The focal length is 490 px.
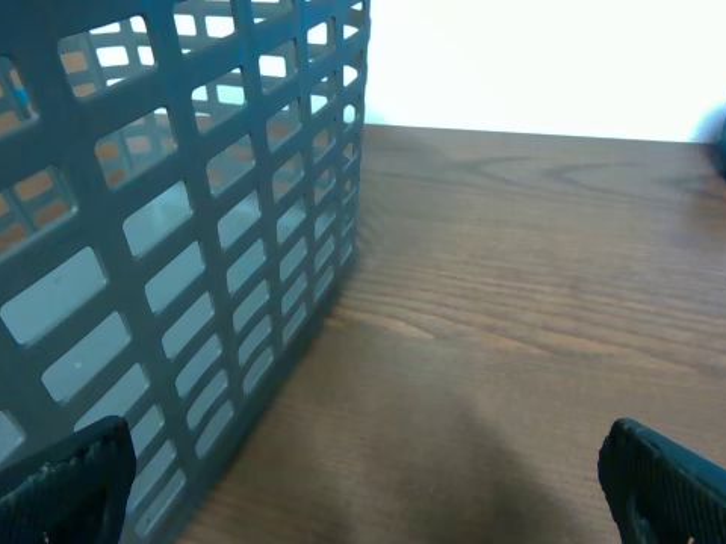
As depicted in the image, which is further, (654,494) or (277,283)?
(277,283)

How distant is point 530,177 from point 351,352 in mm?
284

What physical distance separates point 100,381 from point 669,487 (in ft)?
0.45

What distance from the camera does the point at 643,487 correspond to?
0.268 feet

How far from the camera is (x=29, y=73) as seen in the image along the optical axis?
0.10m

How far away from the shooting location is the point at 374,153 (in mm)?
544

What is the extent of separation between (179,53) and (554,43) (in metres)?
0.49

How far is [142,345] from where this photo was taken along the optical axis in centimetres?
15.3

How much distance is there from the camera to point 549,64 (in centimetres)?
52.4

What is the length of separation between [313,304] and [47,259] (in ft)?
0.59

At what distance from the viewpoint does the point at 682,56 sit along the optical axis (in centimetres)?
49.1

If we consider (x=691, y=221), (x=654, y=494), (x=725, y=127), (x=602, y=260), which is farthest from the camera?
(x=725, y=127)

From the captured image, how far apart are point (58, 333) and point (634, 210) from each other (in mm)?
451

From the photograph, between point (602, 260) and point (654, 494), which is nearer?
point (654, 494)

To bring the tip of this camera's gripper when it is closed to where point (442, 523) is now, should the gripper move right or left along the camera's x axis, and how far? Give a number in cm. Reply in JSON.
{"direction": "right", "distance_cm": 3.9}

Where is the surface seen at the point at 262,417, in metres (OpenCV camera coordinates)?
(-0.058, 0.084, 0.282)

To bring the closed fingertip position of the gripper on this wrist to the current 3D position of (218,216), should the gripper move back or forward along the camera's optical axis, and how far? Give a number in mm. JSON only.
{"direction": "forward", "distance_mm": 75}

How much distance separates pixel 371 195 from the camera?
18.61 inches

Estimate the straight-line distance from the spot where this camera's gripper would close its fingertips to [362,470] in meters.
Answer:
0.17

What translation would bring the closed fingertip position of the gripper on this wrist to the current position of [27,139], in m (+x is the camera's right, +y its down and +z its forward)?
(-0.068, -0.061, 0.005)

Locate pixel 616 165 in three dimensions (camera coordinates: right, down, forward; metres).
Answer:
(0.260, -0.109, 0.501)

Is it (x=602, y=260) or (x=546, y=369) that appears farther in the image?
(x=602, y=260)

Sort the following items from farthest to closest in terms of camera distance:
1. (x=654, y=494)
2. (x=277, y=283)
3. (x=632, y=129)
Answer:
(x=632, y=129) → (x=277, y=283) → (x=654, y=494)

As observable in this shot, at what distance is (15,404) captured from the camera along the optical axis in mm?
114

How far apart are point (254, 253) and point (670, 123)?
0.52m

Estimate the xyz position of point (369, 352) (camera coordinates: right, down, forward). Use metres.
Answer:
(0.004, 0.052, 0.318)

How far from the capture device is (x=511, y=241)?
0.41 meters
